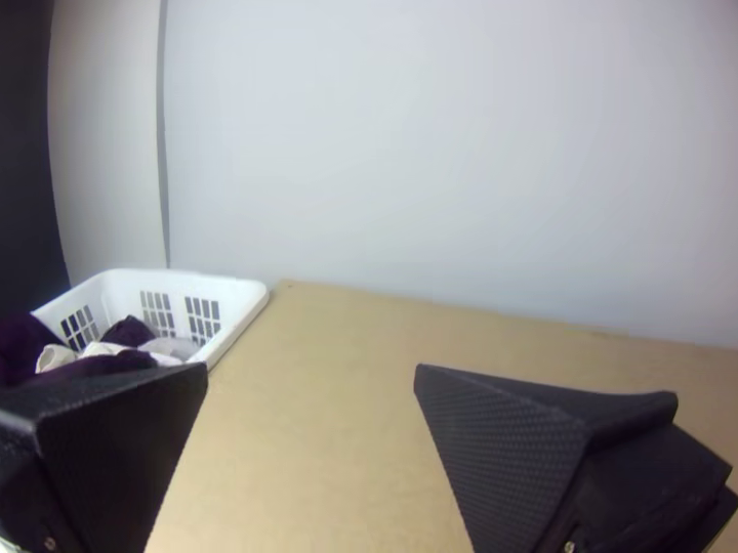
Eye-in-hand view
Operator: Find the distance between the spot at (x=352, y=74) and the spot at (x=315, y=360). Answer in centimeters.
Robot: ~50.3 centimeters
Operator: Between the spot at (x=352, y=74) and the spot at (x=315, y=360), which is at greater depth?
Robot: The farther one is the spot at (x=352, y=74).
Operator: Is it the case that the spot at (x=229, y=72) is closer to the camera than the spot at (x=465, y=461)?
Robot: No
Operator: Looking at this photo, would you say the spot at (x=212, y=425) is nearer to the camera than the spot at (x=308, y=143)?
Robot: Yes
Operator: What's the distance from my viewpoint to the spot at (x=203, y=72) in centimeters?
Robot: It's roughly 61.4 centimeters from the lens.
